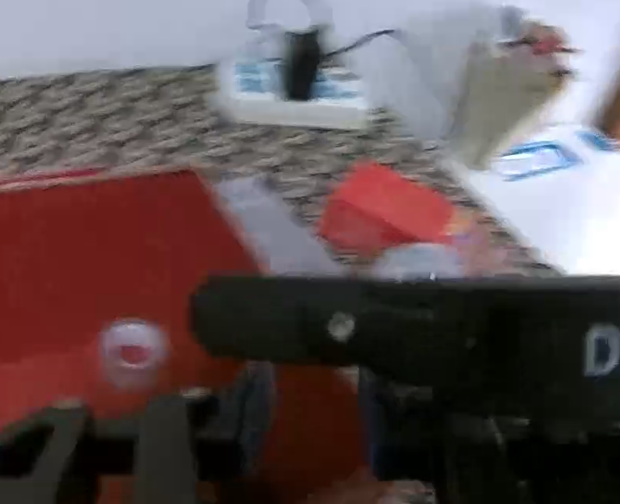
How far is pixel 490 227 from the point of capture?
22.72 inches

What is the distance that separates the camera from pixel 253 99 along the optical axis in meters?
0.59

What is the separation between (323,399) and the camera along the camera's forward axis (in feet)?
0.77

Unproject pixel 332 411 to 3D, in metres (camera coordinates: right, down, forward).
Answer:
(0.009, 0.065, 0.231)

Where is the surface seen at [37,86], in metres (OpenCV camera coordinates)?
(-0.296, -0.174, 0.559)

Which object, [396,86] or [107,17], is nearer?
[107,17]

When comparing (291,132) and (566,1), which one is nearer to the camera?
(291,132)

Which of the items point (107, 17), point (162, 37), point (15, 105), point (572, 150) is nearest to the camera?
point (15, 105)

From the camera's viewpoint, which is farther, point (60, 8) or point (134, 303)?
point (60, 8)

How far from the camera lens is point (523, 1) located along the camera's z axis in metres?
0.92

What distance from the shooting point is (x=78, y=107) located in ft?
1.81

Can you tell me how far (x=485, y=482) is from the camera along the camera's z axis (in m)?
0.07

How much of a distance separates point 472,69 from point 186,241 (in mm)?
773

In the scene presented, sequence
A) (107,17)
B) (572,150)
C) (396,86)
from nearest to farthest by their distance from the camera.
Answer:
(107,17)
(396,86)
(572,150)

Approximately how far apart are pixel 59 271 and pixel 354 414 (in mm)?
180

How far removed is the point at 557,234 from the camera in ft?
2.84

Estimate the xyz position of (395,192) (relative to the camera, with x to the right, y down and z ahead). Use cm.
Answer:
(7.4, -5.2, 49.7)

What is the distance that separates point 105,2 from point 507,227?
500mm

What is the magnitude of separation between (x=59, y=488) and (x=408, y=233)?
0.41 meters

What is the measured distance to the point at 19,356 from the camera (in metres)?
0.32

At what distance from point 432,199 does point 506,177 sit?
515 millimetres

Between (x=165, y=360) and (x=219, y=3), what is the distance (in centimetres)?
47.0

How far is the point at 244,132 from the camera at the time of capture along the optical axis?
590mm
